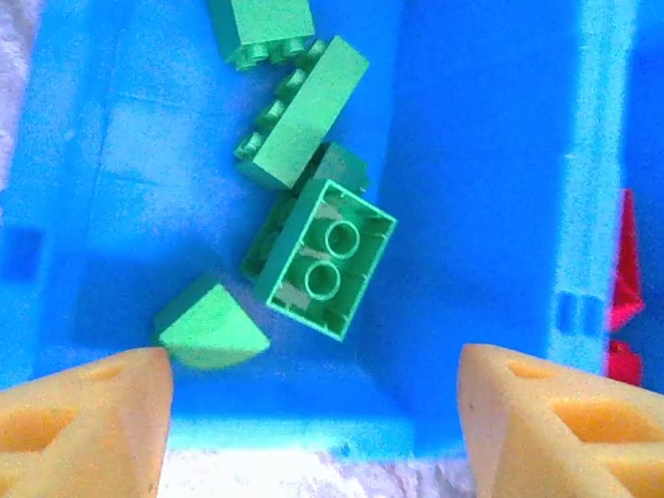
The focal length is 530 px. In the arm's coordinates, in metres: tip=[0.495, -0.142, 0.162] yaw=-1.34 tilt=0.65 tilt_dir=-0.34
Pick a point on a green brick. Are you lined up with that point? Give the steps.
Green brick: at (327, 252)
Where the gripper would land if it went straight down: (203, 299)
Error right in the image ≈ 0.040 m
Error up in the image ≈ 0.017 m
Image right, in the arm's axes = (cos(yaw), sin(yaw)) = (cos(-1.34), sin(-1.34)) = (0.229, -0.973)
Image up, in the arm's axes = (-sin(yaw), cos(yaw)) = (0.973, 0.229)
Move = error right * image right + error up * image up = 0.040 * (0.229, -0.973) + 0.017 * (0.973, 0.229) = (0.026, -0.035) m
Goal = tip + move = (0.495, -0.142) + (0.026, -0.035) = (0.521, -0.177) m
Length of the move = sqrt(0.026^2 + (-0.035)^2) = 0.044 m
Lined up (within 0.02 m)? 0.044 >= 0.02, so no
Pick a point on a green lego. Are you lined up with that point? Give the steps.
Green lego: at (259, 4)
Where the gripper would land if it went straight down: (203, 299)
Error right in the image ≈ 0.019 m
Error up in the image ≈ 0.112 m
Image right, in the arm's axes = (cos(yaw), sin(yaw)) = (cos(-1.34), sin(-1.34)) = (0.229, -0.973)
Image up, in the arm's axes = (-sin(yaw), cos(yaw)) = (0.973, 0.229)
Move = error right * image right + error up * image up = 0.019 * (0.229, -0.973) + 0.112 * (0.973, 0.229) = (0.113, 0.007) m
Goal = tip + move = (0.495, -0.142) + (0.113, 0.007) = (0.608, -0.135) m
Length of the move = sqrt(0.113^2 + 0.007^2) = 0.113 m
Lined up (within 0.02 m)? 0.113 >= 0.02, so no
